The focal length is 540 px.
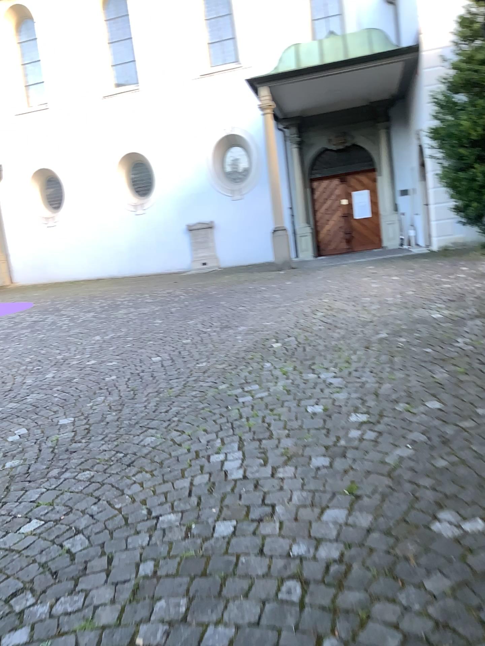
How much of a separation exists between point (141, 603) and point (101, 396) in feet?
8.96

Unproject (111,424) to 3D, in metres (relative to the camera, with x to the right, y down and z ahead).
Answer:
(-0.89, 0.74, 3.67)

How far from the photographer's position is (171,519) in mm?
2293

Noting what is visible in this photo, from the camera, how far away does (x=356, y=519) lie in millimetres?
2094

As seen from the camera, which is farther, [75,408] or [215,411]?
[75,408]

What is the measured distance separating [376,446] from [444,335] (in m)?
2.11

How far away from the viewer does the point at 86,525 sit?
7.81 feet

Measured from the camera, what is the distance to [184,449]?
3.02 m

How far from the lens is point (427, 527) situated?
199 centimetres

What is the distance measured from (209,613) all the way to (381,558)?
615 mm

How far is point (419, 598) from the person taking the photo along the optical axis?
5.42 ft

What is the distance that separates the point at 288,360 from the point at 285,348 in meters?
0.46

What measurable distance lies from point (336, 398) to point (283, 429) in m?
0.52

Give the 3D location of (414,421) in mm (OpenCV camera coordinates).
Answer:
(939, 573, 2914)

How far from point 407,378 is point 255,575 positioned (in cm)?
210

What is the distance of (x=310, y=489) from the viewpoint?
2.36 m

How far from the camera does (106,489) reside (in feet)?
8.84

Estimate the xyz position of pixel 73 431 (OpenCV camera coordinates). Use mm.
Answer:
(-1140, 785, 3641)

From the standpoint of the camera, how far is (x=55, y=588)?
1.97 m
